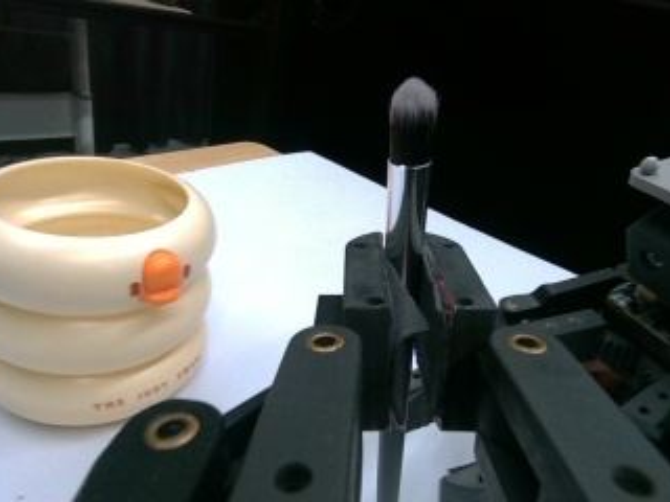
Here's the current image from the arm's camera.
From the viewpoint of this photo, point (95, 304) is 18 cm away.
Looking through the camera, the makeup brush at pixel (405, 203) is about 9 cm away.
Point (28, 289) lies at roughly 17 cm from the camera.
The estimated depth of point (145, 168) from the camera is 24 cm.
Measured point to point, the makeup brush at pixel (405, 203) and point (145, 168) are 19 cm apart.
Point (208, 295) has a depth from the camera of 23 cm.
